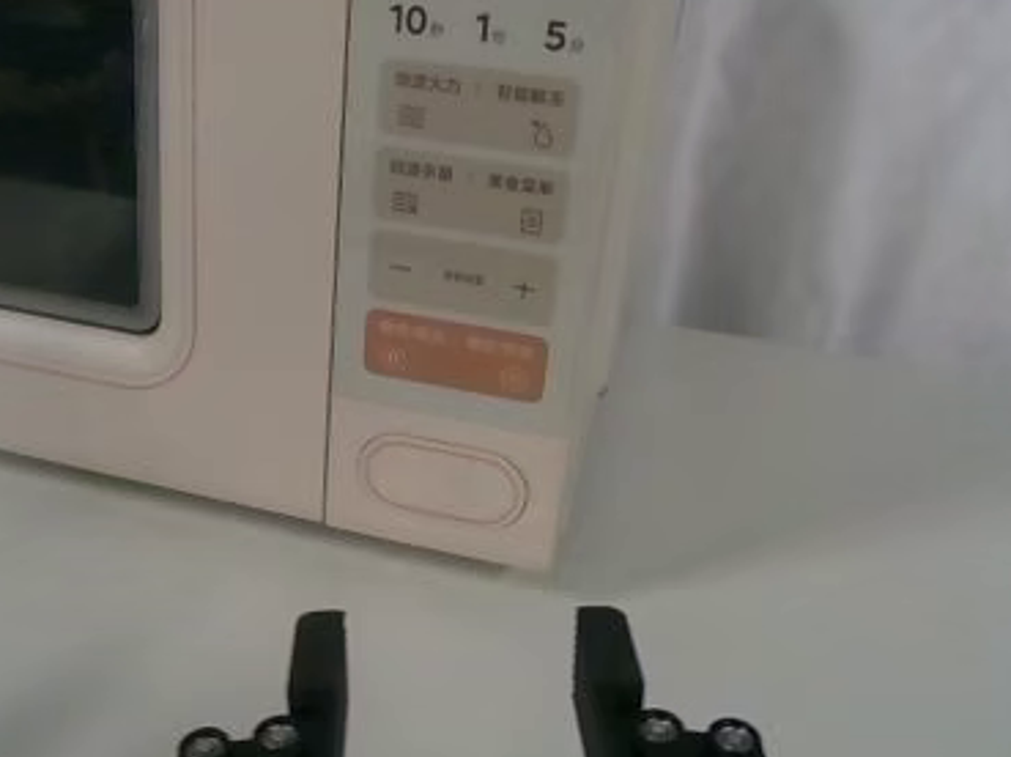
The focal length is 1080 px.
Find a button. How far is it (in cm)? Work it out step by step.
Position in the image: (426, 475)
Endpoints: (363, 465), (524, 497)
Span in pixels = √((524 - 363)² + (497 - 465)²) = 164 px
Real span ≈ 5.5 cm
Distance from the camera = focal length × real span / span in pixels = 1080 × 5.5 / 164 = 36.2 cm
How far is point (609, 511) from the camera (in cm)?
42.6
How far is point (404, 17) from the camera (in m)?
0.308
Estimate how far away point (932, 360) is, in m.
0.649
